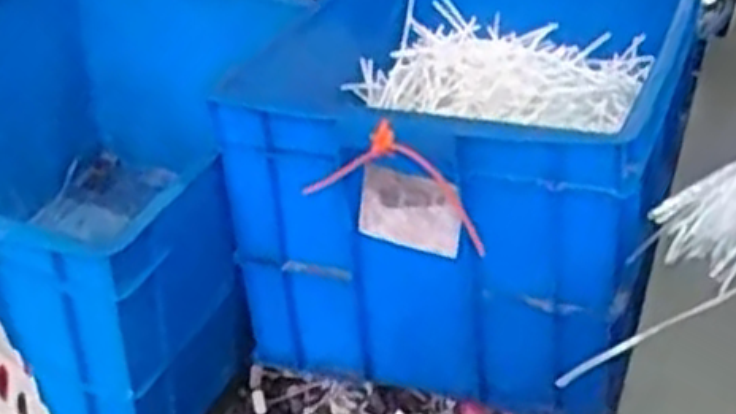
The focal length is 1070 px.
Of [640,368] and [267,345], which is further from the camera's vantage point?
[267,345]

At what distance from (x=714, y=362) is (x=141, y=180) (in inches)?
38.84

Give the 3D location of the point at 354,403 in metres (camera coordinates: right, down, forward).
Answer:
(-0.015, 0.220, 1.194)

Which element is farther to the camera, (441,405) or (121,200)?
(121,200)

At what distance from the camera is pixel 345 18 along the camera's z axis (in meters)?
1.445

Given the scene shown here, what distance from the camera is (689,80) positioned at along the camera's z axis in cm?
134.1

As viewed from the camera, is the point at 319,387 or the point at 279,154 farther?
the point at 319,387

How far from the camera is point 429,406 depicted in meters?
1.151

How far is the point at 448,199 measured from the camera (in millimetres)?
982

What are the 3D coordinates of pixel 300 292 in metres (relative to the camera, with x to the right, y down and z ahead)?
(-0.070, 0.090, 1.130)

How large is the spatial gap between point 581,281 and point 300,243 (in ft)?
0.950

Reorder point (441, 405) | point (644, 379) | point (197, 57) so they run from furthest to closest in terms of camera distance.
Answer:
point (197, 57)
point (441, 405)
point (644, 379)

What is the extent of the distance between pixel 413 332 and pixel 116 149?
0.682 meters

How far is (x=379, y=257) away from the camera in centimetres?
107.2

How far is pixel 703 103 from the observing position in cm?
132.9

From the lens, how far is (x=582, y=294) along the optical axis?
985mm

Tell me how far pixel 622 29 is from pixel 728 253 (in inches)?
20.88

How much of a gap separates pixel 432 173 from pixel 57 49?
82.8 cm

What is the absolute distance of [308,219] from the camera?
1079 mm

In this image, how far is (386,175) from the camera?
3.334 feet

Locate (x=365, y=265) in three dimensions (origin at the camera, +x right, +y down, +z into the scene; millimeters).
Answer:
(-2, 59, 1074)

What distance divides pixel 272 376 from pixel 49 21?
2.276 ft

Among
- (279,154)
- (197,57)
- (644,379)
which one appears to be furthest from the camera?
(197,57)
